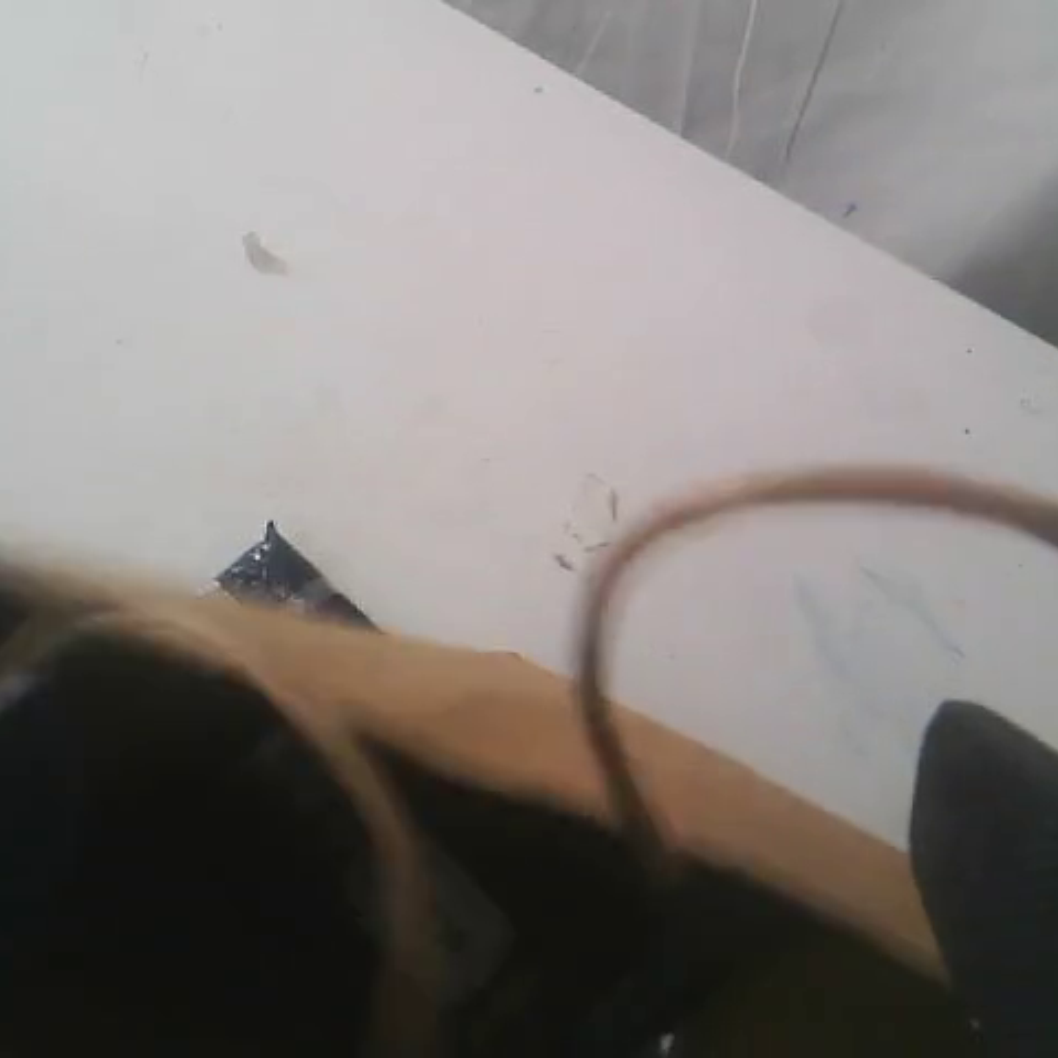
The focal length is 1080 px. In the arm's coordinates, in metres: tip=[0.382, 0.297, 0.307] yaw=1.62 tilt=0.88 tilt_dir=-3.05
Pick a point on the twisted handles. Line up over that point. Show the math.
Twisted handles: pixel (858, 497)
Going straight down, the gripper lands at: (521, 1001)
Error right in the picture ~ 0.148 m
Error up in the picture ~ 0.202 m
Picture right, in the arm's axes = (cos(yaw), sin(yaw)) = (cos(1.62), sin(1.62)) = (-0.049, 0.999)
Picture up, in the arm's axes = (-sin(yaw), cos(yaw)) = (-0.999, -0.049)
Move = error right * picture right + error up * picture up = 0.148 * (-0.049, 0.999) + 0.202 * (-0.999, -0.049) = (-0.209, 0.138) m
New position = tip + move = (0.382, 0.297) + (-0.209, 0.138) = (0.173, 0.435) m
Distance to move = sqrt((-0.209)**2 + 0.138**2) = 0.250 m
Lined up before the move (within 0.02 m)? 0.250 >= 0.02, so no
